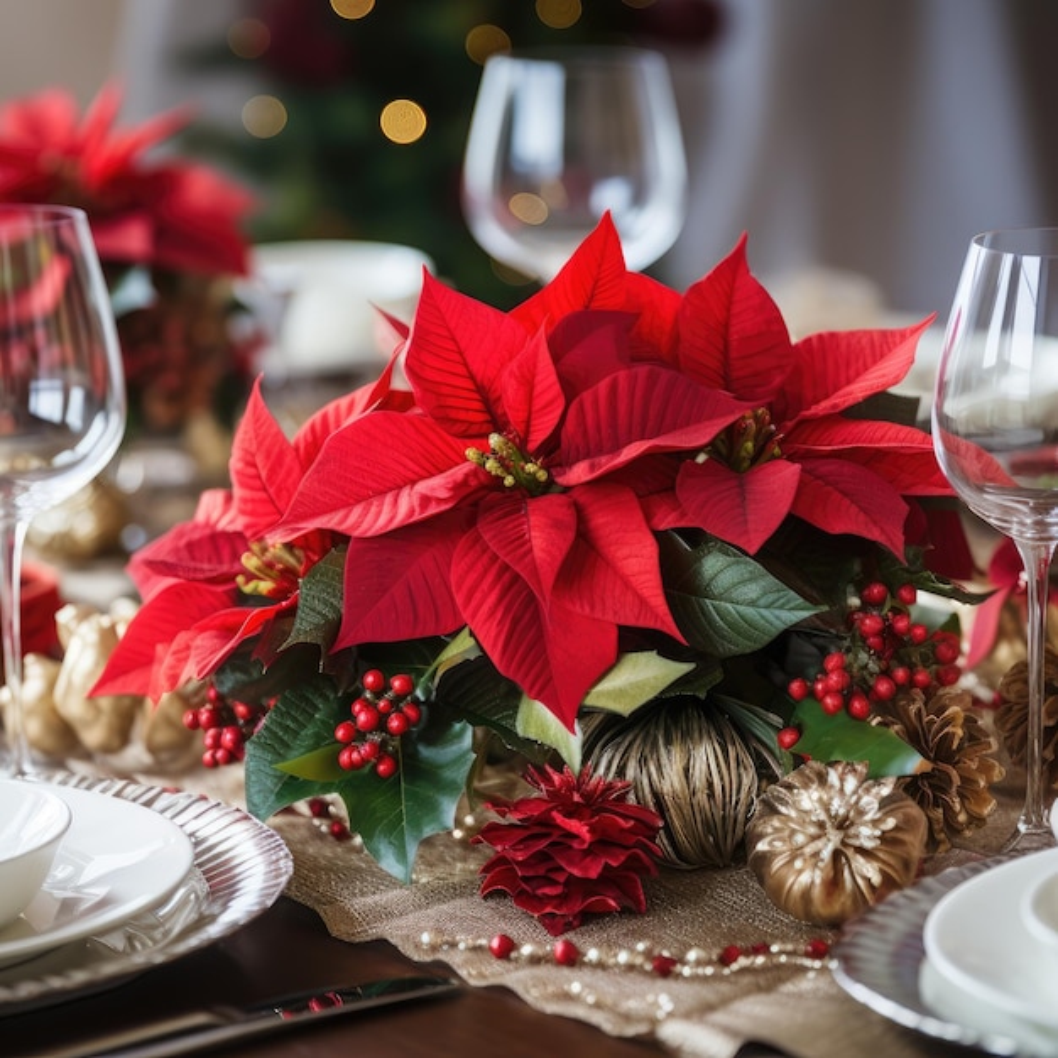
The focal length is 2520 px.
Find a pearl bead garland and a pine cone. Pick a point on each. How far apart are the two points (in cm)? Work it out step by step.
Pearl bead garland: at (643, 955), depth ≈ 108.3 cm
Pine cone: at (947, 759), depth ≈ 115.2 cm
Offset in the image plane ≈ 16.2 cm
Depth offset = 115.2 - 108.3 = 6.9 cm
Straight-line distance = sqrt(offset in the image plane^2 + depth offset^2) = sqrt(16.2^2 + 6.9^2) = 17.6 cm
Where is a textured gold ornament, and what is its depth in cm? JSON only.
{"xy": [834, 840], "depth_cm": 109.5}
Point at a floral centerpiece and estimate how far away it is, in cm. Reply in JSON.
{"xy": [561, 556], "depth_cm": 111.0}
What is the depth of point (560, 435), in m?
1.16
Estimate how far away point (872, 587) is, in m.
1.14
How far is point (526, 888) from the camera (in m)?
1.12
